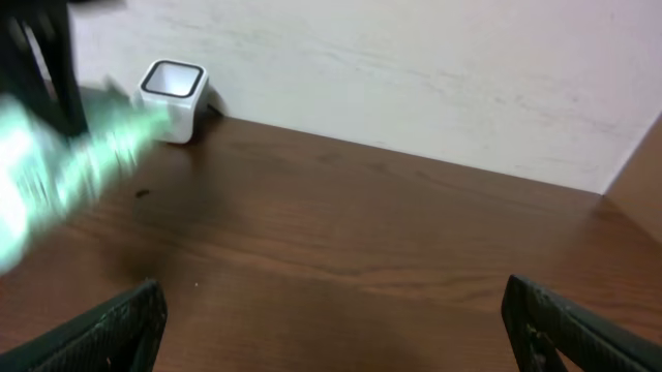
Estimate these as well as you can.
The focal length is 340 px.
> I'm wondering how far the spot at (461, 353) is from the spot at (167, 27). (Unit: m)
I get 0.601 m.
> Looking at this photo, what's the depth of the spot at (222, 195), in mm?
403 mm or so.
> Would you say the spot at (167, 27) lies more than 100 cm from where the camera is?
No.
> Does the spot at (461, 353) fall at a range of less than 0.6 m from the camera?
Yes.
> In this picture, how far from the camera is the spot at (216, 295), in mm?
Somewhere near 284 mm.
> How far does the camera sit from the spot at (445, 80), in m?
Close to 0.557 m.
